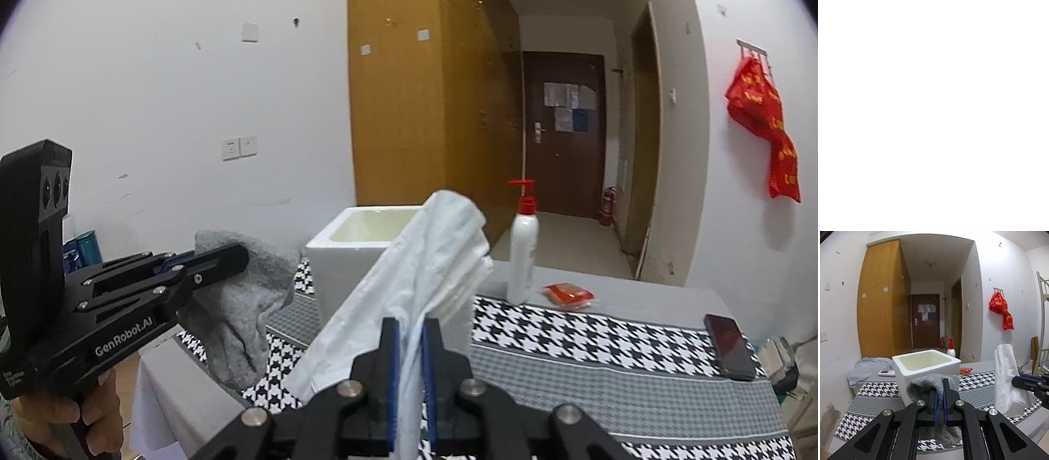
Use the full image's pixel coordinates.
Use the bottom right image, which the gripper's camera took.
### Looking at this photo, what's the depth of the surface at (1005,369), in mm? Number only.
142

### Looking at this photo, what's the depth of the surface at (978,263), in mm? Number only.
1250

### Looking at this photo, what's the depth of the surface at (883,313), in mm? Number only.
1340

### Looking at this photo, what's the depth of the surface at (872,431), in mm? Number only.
43

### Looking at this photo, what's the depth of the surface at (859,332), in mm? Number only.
1340

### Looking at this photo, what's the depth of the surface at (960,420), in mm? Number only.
61

